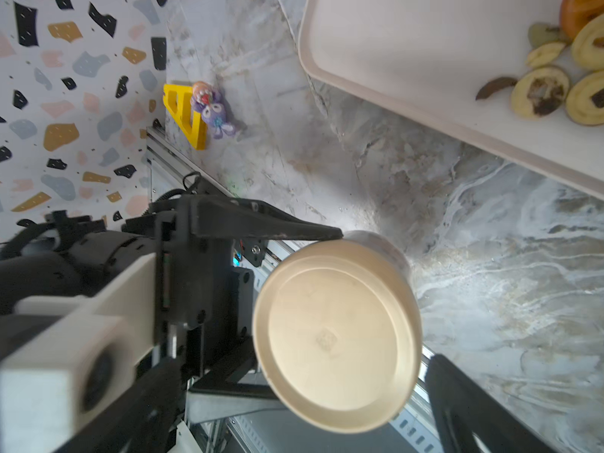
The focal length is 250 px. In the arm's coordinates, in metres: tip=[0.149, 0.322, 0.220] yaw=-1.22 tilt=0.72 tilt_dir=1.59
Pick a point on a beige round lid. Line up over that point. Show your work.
Beige round lid: pixel (338, 331)
Spot straight below the gripper: (333, 342)
Offset right in the picture ≈ 0.001 m
Offset up in the picture ≈ 0.004 m
Picture right, in the arm's axes = (cos(yaw), sin(yaw)) = (cos(-1.22), sin(-1.22)) = (0.344, -0.939)
Picture up, in the arm's axes = (-sin(yaw), cos(yaw)) = (0.939, 0.344)
Move = offset right × picture right + offset up × picture up = 0.001 × (0.344, -0.939) + 0.004 × (0.939, 0.344) = (0.004, 0.000) m
New position = tip + move = (0.149, 0.322) + (0.004, 0.000) = (0.153, 0.322) m
Distance to move = √(0.004² + 0.000²) = 0.004 m
Lined up before moving (within 0.02 m)? 0.004 < 0.02, so yes
